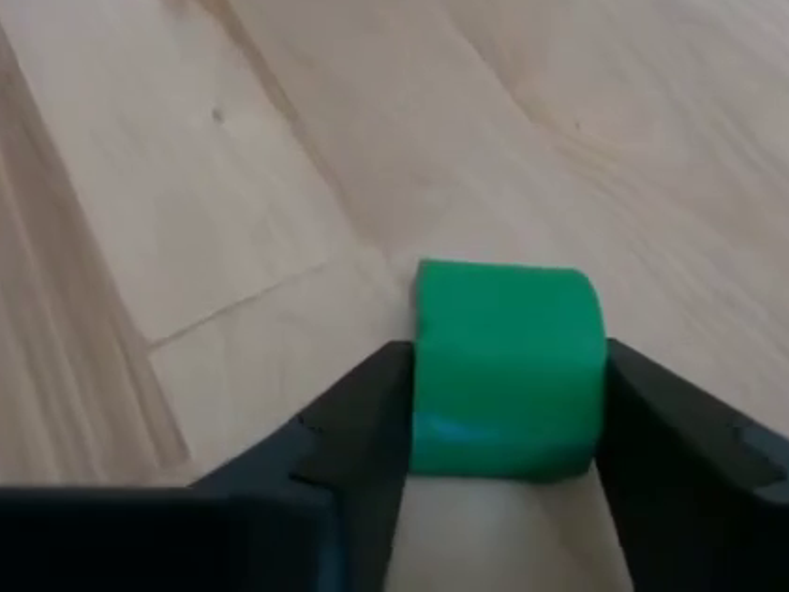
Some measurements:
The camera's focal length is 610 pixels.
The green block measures 1.1 inches across.
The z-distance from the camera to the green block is 3.9 inches.
